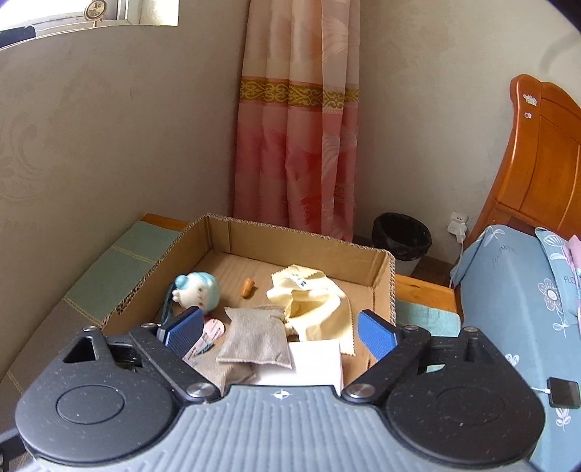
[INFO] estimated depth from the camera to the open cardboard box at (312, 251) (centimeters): 34.5
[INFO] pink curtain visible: yes
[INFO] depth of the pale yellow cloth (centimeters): 28.6
